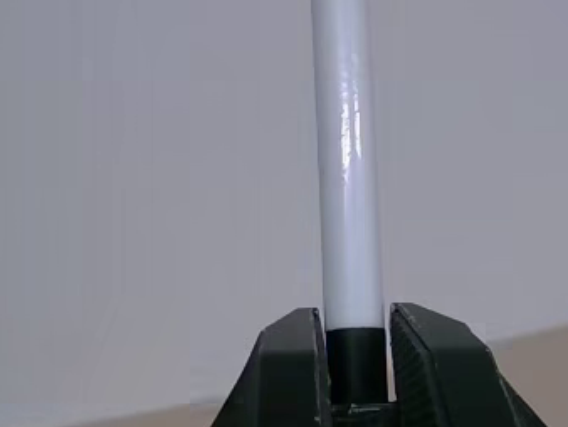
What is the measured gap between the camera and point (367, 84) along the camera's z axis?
4.21 inches

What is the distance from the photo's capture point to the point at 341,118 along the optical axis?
0.342ft

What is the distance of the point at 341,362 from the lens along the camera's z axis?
9.1cm

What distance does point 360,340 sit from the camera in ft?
0.301

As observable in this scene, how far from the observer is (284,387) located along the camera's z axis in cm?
7.0

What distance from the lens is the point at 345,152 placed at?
0.103 metres

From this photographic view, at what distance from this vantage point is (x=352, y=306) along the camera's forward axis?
3.72 inches

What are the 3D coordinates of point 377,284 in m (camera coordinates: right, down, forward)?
(0.014, 0.011, 0.097)

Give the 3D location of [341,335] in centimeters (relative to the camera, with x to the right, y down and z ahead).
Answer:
(0.8, 1.7, 9.3)

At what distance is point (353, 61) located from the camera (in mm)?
107

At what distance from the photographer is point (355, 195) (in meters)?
0.101
